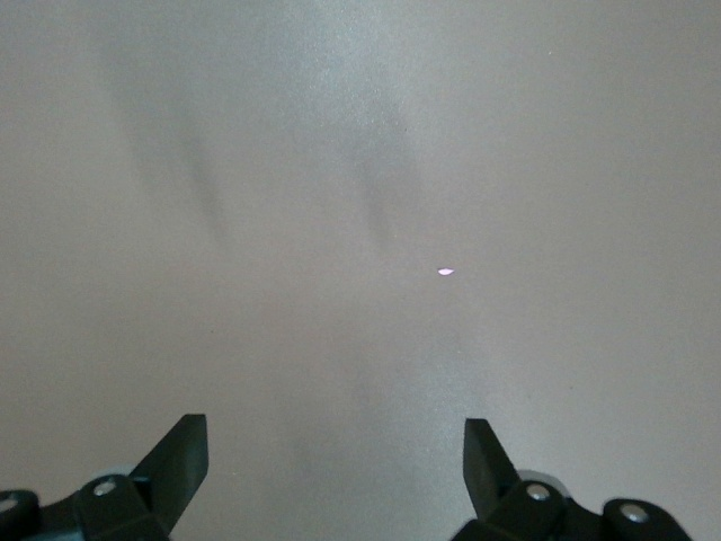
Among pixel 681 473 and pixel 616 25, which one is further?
pixel 681 473

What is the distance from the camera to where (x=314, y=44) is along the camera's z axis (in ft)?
0.82

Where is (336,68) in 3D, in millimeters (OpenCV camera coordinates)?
(-16, -120, 252)

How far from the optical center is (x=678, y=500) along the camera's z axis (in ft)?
0.94

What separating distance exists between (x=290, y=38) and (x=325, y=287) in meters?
0.15

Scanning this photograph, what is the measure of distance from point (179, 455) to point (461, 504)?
22.3cm

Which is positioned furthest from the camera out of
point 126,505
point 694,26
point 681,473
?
point 681,473

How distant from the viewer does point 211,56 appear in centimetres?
25.2

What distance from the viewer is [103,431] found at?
0.28 metres

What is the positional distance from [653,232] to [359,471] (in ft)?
0.78

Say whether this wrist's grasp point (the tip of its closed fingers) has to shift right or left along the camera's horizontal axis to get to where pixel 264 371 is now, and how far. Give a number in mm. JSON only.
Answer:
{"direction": "left", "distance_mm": 53}

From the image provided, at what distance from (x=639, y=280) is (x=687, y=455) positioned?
123 millimetres

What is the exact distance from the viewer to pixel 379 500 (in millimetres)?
289

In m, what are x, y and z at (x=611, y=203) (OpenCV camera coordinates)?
(0.148, -0.043, 0.260)

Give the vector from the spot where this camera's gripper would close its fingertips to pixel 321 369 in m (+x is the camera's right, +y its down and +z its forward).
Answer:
(-0.017, -0.003, 0.113)

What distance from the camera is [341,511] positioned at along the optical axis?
290mm

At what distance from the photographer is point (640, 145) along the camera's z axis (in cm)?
25.5

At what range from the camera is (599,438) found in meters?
0.28

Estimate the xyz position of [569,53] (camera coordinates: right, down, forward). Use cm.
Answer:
(11.8, -12.7, 24.8)

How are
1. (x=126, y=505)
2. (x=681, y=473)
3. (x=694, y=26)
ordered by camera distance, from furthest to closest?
(x=681, y=473) → (x=694, y=26) → (x=126, y=505)

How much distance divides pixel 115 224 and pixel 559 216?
0.27 m

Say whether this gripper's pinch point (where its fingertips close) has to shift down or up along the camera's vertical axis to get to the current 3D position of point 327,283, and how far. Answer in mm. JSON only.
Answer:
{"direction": "up", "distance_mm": 57}

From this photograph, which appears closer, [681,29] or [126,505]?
[126,505]

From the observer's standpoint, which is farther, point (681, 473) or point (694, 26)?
point (681, 473)

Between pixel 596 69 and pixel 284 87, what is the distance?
181 millimetres

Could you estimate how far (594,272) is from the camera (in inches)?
10.47

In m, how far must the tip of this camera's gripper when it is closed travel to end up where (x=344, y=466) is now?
0.14
